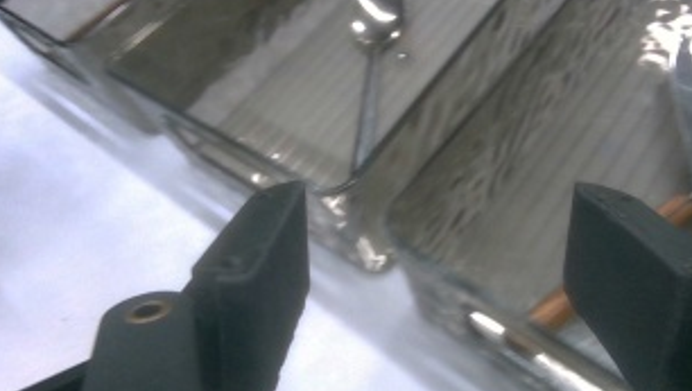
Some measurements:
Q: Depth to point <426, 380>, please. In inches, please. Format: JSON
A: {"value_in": 8.0}
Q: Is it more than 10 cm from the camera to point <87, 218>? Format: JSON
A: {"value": true}
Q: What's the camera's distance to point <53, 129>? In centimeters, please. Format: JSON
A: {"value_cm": 35.2}
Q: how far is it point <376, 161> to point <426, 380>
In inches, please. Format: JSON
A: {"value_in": 3.8}
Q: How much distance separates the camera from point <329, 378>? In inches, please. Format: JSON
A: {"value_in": 8.5}
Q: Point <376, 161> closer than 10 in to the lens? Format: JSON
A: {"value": true}
